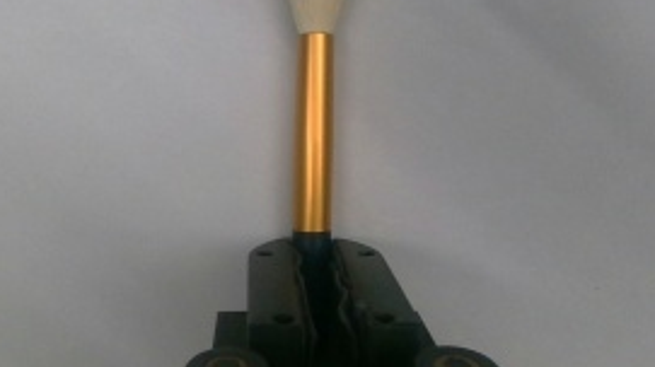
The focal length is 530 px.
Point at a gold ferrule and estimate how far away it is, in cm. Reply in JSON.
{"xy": [312, 146], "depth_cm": 10.1}
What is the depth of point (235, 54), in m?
0.10
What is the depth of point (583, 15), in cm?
9.8
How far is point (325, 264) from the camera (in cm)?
9.7
